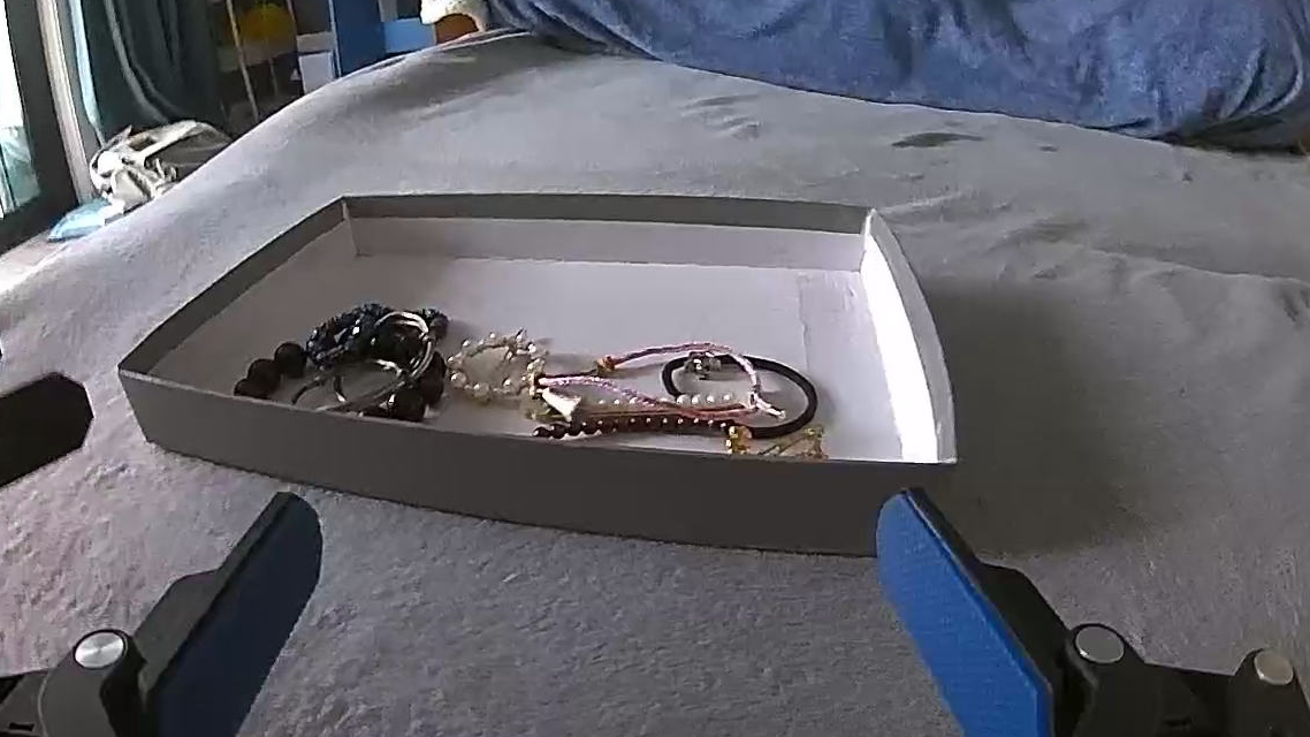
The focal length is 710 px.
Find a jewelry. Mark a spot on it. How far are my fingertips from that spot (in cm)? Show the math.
Where the fingertips would meet: pixel (598, 503), depth ≈ 12.9 cm
Jewelry: pixel (488, 386), depth ≈ 26.5 cm
Ahead = object depth − fingertip depth = 26.5 − 12.9 = 13.6 cm
Right of the fingertips ≈ -4.0 cm
Down from the fingertips ≈ -0.7 cm
Straight-line distance = √(ahead² + right² + down²) = √(13.6² + (-4.0)² + (-0.7)²) = 14.2 cm
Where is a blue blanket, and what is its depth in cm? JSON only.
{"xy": [1121, 1], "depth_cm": 67.3}
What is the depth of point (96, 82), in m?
1.511
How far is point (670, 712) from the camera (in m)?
0.148
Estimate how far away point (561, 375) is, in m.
0.276
